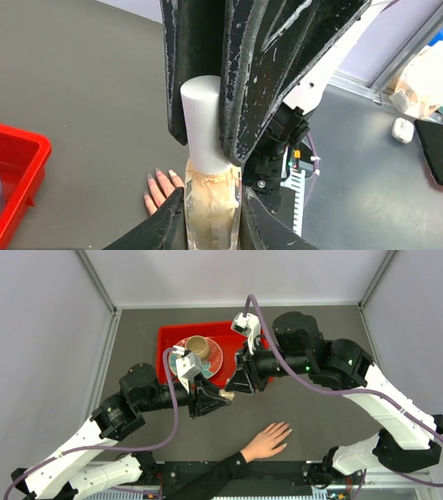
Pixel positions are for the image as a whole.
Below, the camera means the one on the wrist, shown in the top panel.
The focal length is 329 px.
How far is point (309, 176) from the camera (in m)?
0.615
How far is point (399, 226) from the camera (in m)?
0.597
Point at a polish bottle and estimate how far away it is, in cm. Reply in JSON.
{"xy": [209, 203], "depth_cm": 11.2}
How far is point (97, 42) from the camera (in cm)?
68.0
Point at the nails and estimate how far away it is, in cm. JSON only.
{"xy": [157, 170], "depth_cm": 54.1}
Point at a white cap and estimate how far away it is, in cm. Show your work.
Position in the image: (200, 123)
Endpoints: (199, 77), (212, 175)
Apparent size = sqrt((212 - 199)^2 + (175 - 77)^2) = 99 px
Real size ≈ 3.3 cm
Depth = focal length * real size / apparent size = 329 * 3.3 / 99 = 11.0 cm
